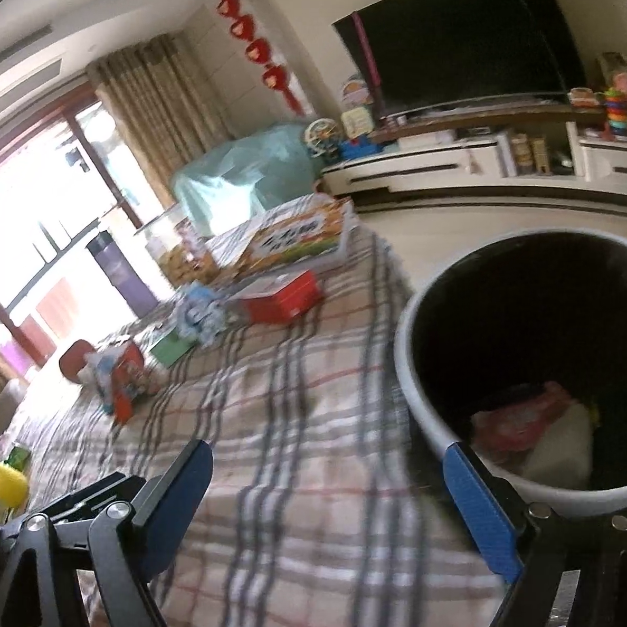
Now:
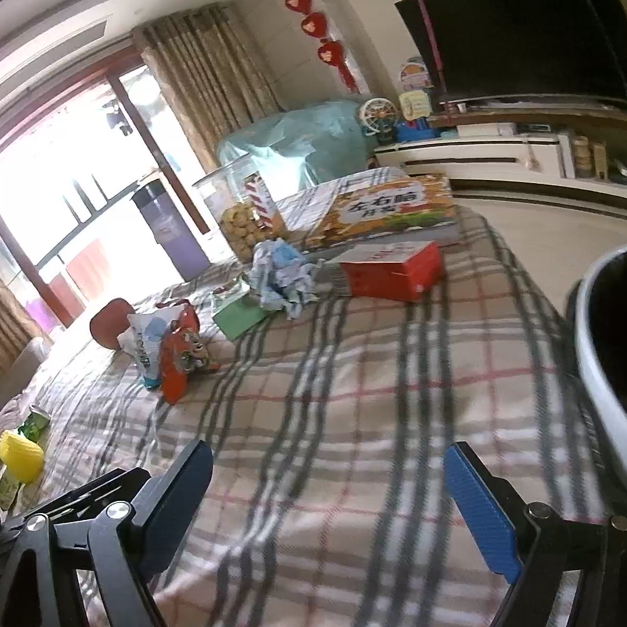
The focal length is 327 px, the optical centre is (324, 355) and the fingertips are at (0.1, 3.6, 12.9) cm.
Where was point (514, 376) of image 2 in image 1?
[344, 376]
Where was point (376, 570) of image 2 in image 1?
[242, 530]
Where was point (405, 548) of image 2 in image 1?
[258, 511]
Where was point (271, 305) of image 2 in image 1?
[189, 338]
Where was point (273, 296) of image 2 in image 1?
[189, 330]
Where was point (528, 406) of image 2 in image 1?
[354, 399]
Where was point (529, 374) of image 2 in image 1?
[356, 373]
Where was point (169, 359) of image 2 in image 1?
[117, 388]
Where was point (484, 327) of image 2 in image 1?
[335, 338]
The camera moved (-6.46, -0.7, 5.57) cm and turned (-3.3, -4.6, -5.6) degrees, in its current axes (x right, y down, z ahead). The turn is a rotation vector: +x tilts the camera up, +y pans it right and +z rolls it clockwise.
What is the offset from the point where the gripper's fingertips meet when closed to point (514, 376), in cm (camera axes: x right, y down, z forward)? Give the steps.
In image 1: (344, 376)
Lens distortion: too large to triangulate
Estimated depth ≈ 14.1 cm
Right of the camera ≈ 9.3 cm
Down from the camera ≈ 1.1 cm
From the fingertips = (right, down, depth) − fingertips = (9.3, 1.1, 14.1) − (0.1, 3.6, 12.9) = (9.2, -2.5, 1.2) cm
Between the fingers? no
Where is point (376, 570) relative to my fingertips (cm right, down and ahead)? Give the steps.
In image 1: (242, 530)
Lens distortion: too large to triangulate
Estimated depth ≈ 11.5 cm
Right of the camera ≈ 2.2 cm
Down from the camera ≈ 9.1 cm
From the fingertips = (right, down, depth) − fingertips = (2.2, 9.1, 11.5) − (0.1, 3.6, 12.9) = (2.1, 5.5, -1.4) cm
Between the fingers? no
